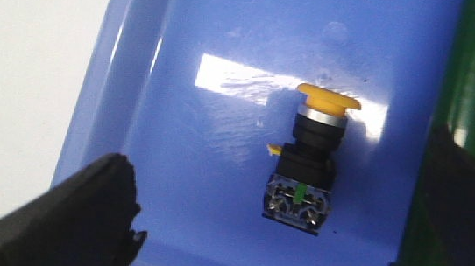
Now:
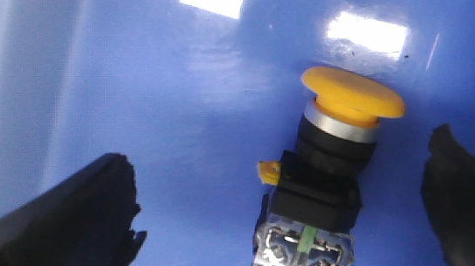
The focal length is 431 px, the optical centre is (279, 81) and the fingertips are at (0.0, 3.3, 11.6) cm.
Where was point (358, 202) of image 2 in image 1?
[333, 169]
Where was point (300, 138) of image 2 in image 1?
[295, 126]
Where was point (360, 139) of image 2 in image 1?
[333, 124]
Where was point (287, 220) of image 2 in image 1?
[286, 179]
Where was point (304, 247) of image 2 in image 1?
[297, 200]
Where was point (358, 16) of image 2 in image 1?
[333, 55]
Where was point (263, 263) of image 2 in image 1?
[270, 212]
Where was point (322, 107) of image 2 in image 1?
[308, 104]
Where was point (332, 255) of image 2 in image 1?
[316, 206]
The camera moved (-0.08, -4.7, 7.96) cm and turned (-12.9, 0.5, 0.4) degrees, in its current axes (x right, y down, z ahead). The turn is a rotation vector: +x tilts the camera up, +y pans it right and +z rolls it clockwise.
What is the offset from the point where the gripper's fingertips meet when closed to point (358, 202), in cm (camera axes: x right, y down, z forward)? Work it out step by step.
Same point in image 1: (333, 169)
Lens distortion: small
With the camera's turn undone = (333, 169) rotated by (12.9, -0.5, -0.4) degrees = (328, 70)
Parallax in y = 70 - 202 = -132 px
Pixels from centre = 70 - 81 = -11 px
Depth = (focal length * move down - pixels from centre * move ahead) / parallax = (431 * (-4.7) - (-11) * 7.96) / (-132) = (-2025.7 - (-87.56)) / (-132) = -1938.14 / (-132) = 14.7 cm
Right of the camera = (x - centre x) * depth / focal length = (358 - 279) * 14.7 / 431 = 2.7 cm
Down from the camera = (y - centre y) * depth / focal length = (202 - 81) * 14.7 / 431 = 4.1 cm
From the fingertips = (right, down, depth) - fingertips = (2.7, 4.1, 14.7) - (0.0, 3.3, 11.6) = (2.7, 0.8, 3.1) cm
If I closed now, would that point be between the fingertips? no
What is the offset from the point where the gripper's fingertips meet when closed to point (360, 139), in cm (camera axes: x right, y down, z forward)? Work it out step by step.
Same point in image 1: (333, 124)
Lens distortion: small
With the camera's turn undone = (333, 124) rotated by (12.9, -0.5, -0.4) degrees = (329, 26)
Parallax in y = 26 - 139 = -113 px
Pixels from centre = 26 - 81 = -55 px
Depth = (focal length * move down - pixels from centre * move ahead) / parallax = (431 * (-4.7) - (-55) * 7.96) / (-113) = (-2025.7 - (-437.8)) / (-113) = -1587.9 / (-113) = 14.1 cm
Right of the camera = (x - centre x) * depth / focal length = (360 - 279) * 14.1 / 431 = 2.6 cm
Down from the camera = (y - centre y) * depth / focal length = (139 - 81) * 14.1 / 431 = 1.9 cm
From the fingertips = (right, down, depth) - fingertips = (2.6, 1.9, 14.1) - (0.0, 3.3, 11.6) = (2.6, -1.4, 2.5) cm
If I closed now, would that point be between the fingertips? no
